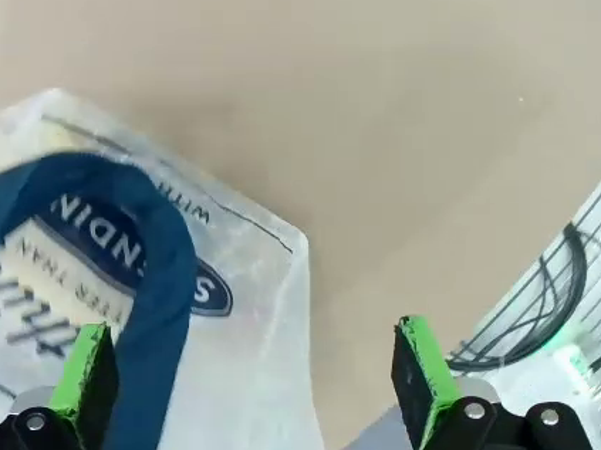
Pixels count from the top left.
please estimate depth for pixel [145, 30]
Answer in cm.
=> roughly 35.2 centimetres
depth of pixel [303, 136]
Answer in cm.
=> roughly 38.4 centimetres
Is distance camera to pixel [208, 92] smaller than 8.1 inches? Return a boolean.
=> false
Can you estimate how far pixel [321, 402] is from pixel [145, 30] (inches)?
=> roughly 14.5 inches
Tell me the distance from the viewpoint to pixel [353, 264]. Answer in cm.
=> roughly 42.3 centimetres
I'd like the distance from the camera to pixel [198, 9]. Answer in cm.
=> roughly 34.7 centimetres
